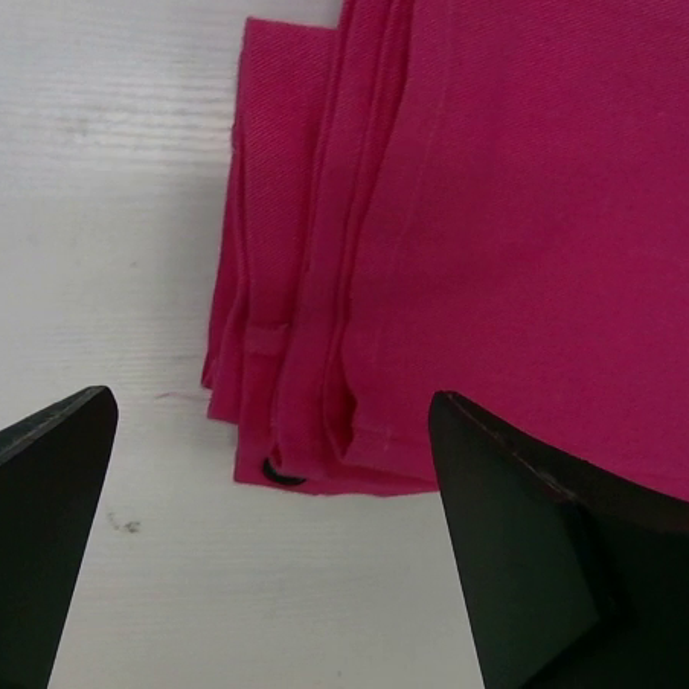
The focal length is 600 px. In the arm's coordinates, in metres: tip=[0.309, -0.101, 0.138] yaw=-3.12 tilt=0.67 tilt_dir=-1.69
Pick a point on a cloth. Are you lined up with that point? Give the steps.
Cloth: pixel (508, 185)
Spot straight below the gripper: (256, 328)
Gap right in the picture ≈ 0.107 m
Gap up in the picture ≈ 0.056 m
Picture right, in the arm's axes = (cos(yaw), sin(yaw)) = (cos(-3.12), sin(-3.12)) = (-1.000, -0.022)
Picture up, in the arm's axes = (-sin(yaw), cos(yaw)) = (0.022, -1.000)
Move = gap right × picture right + gap up × picture up = 0.107 × (-1.000, -0.022) + 0.056 × (0.022, -1.000) = (-0.106, -0.058) m
Goal = tip + move = (0.309, -0.101) + (-0.106, -0.058) = (0.203, -0.159) m
Distance to move = √((-0.106)² + (-0.058)²) = 0.121 m
Lined up (within 0.02 m)? 0.121 ≥ 0.02, so no
